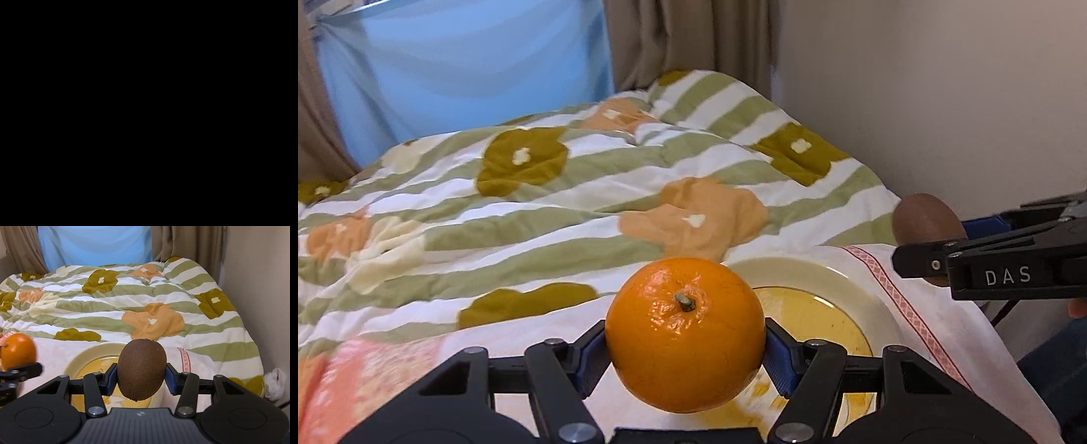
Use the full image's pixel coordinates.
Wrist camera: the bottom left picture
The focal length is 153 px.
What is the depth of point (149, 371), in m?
0.118
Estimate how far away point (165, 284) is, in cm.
81.1
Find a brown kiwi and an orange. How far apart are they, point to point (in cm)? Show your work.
Brown kiwi: at (141, 369), depth ≈ 11.7 cm
Orange: at (18, 350), depth ≈ 13.6 cm
Offset across the image ≈ 14.5 cm
Depth offset = 13.6 − 11.7 = 1.9 cm
Distance = √(offset across the image² + depth offset²) = √(14.5² + 1.9²) = 14.6 cm
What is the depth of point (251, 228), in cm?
58.4
